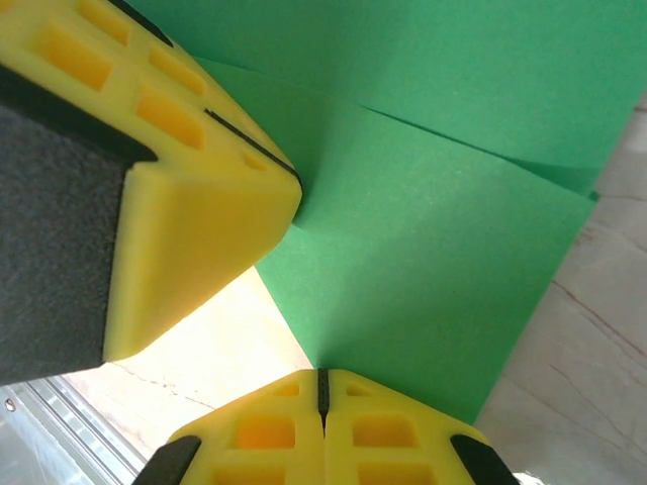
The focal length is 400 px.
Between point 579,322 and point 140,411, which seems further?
point 140,411

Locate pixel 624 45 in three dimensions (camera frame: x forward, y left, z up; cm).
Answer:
(4.6, -3.6, 2.3)

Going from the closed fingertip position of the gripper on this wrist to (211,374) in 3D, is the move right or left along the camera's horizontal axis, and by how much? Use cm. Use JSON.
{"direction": "left", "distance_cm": 3.5}

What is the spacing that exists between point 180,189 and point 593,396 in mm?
68

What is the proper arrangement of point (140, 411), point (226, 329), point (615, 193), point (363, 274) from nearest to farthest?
1. point (615, 193)
2. point (363, 274)
3. point (226, 329)
4. point (140, 411)

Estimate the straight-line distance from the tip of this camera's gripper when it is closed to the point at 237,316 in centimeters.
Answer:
3.1

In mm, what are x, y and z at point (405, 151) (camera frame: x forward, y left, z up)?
(64, -14, 15)

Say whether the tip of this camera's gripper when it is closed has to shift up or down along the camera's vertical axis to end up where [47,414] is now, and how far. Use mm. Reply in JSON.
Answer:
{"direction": "down", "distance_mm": 75}

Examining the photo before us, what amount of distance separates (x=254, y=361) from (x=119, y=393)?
3.90 inches

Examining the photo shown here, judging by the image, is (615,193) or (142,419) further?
(142,419)

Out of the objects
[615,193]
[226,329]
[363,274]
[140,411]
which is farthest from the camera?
[140,411]

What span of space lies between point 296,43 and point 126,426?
0.185m

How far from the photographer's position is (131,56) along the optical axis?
0.190 feet

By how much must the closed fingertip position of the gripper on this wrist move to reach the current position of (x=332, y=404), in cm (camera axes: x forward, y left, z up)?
(-2.0, -0.1, 0.5)

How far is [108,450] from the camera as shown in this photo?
0.210m

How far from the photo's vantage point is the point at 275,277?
9.1cm

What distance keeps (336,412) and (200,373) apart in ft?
0.233

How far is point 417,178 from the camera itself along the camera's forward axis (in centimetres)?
6.4

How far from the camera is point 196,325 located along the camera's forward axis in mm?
118

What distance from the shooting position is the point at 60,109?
1.49 inches

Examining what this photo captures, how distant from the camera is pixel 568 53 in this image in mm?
49

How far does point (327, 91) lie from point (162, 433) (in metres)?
0.155

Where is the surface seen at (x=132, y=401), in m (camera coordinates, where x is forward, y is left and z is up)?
(0.167, 0.079, -0.067)

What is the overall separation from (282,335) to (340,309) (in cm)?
2.2

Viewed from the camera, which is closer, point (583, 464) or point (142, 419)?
point (583, 464)

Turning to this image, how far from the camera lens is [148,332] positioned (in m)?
0.058

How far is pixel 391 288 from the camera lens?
74mm
